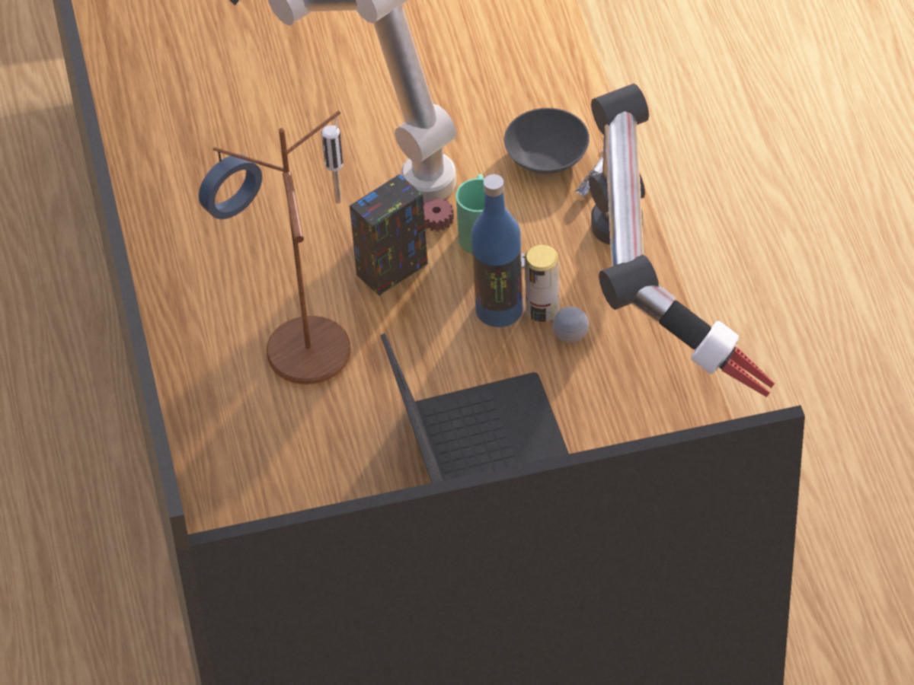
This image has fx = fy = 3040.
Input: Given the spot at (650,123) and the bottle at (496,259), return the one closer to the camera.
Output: bottle at (496,259)
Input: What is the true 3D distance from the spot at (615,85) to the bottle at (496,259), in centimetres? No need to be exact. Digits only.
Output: 156
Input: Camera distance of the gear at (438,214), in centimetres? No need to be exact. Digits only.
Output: 494
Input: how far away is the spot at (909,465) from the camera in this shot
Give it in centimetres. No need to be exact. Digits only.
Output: 554
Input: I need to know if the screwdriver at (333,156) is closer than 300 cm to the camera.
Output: no
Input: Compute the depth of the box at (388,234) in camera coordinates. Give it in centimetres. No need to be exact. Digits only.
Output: 478
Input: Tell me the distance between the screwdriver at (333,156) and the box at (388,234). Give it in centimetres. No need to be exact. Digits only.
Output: 30
